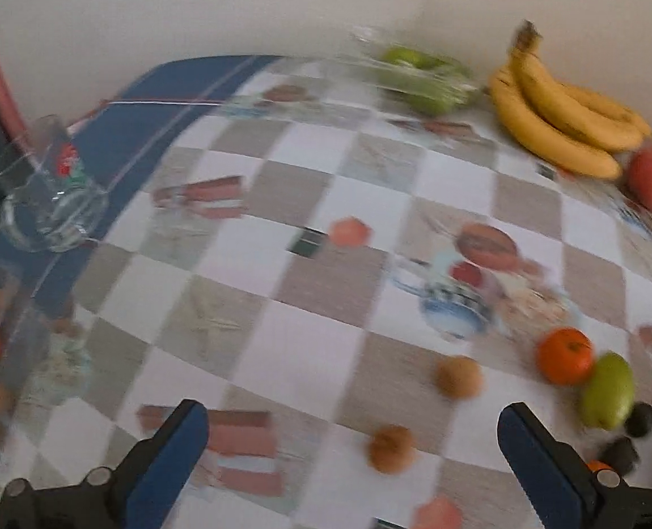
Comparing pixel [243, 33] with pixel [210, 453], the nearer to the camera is pixel [210, 453].
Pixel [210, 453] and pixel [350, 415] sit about 3.4 inches from each other.
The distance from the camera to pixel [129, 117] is 16.1 inches.
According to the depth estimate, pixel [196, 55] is 20.0 inches from the camera.
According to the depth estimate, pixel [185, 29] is 18.6 inches from the camera.
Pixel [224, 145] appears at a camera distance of 12.6 inches.
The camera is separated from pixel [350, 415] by 7.2 inches.
